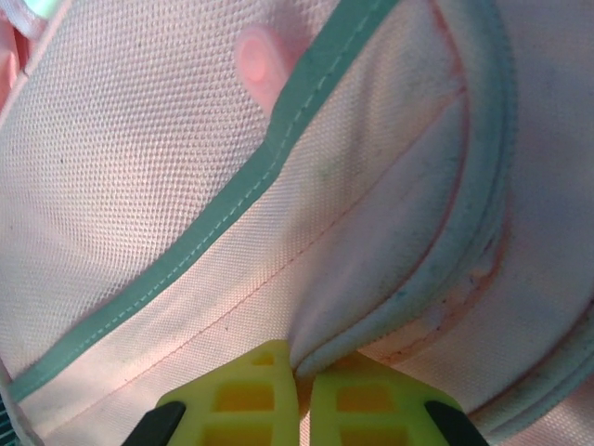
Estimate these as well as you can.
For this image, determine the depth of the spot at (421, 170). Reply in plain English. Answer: The z-distance from the camera to the spot at (421, 170) is 74 millimetres.
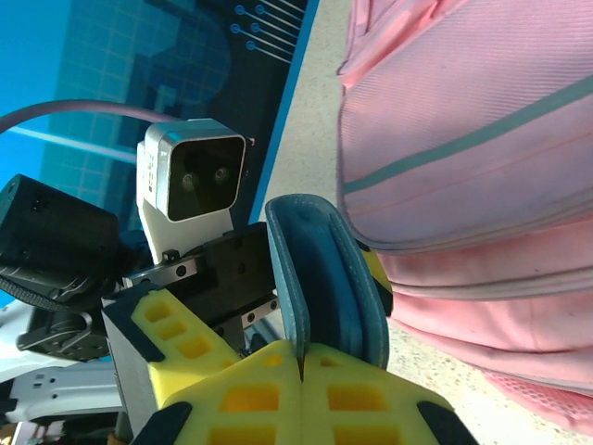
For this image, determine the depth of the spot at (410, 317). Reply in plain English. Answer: The z-distance from the camera to the spot at (410, 317) is 254 millimetres.
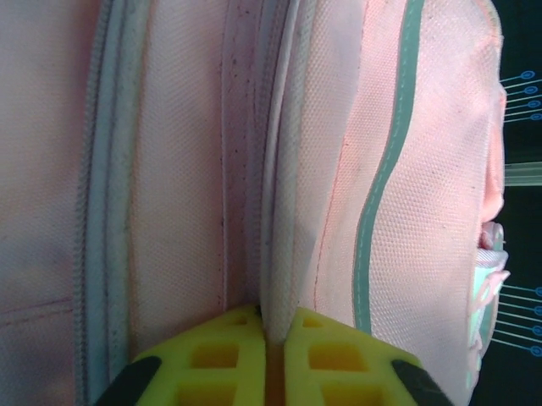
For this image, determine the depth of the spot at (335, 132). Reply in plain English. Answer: The z-distance from the camera to the spot at (335, 132) is 91 millimetres.
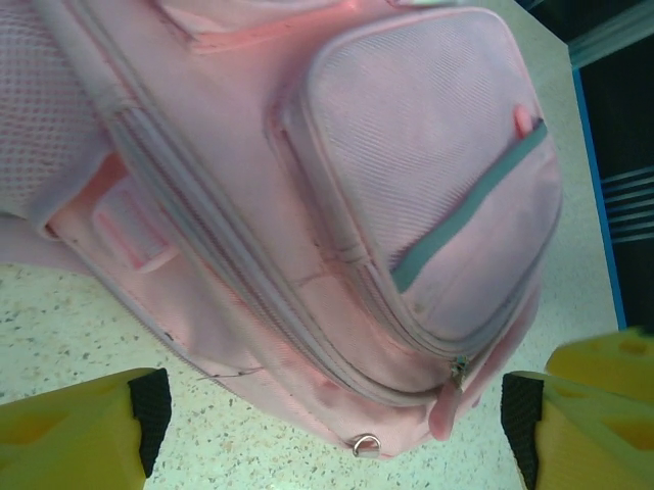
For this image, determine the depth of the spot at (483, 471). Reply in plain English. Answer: The z-distance from the camera to the spot at (483, 471) is 364 millimetres.
